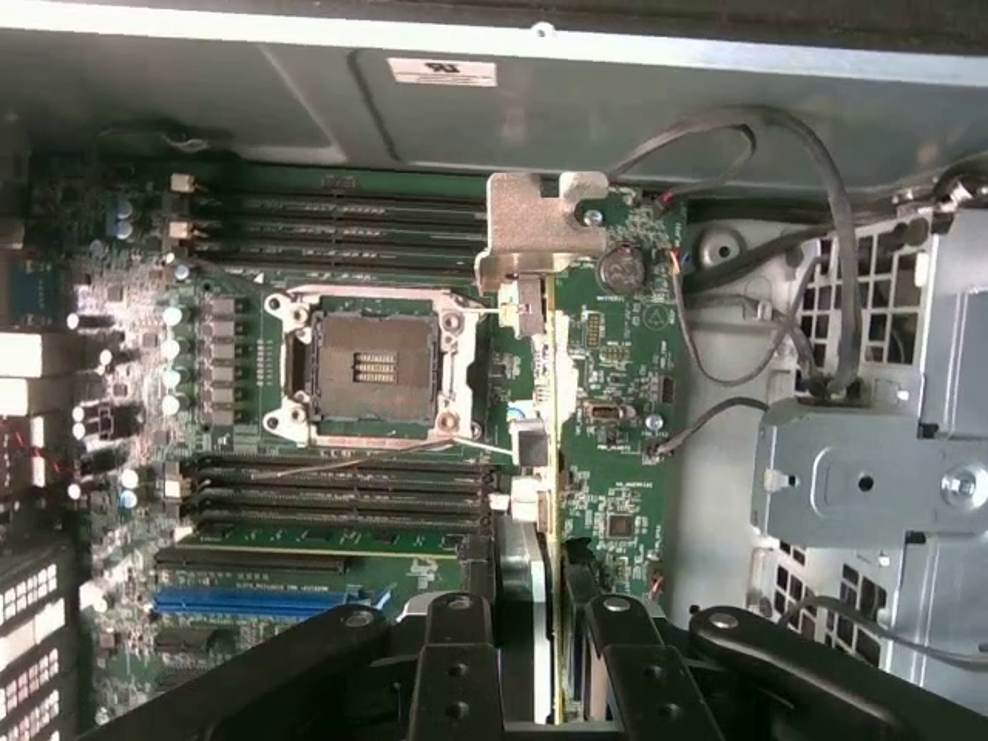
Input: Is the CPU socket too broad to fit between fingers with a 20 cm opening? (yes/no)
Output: no
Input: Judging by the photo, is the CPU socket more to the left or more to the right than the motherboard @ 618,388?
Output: left
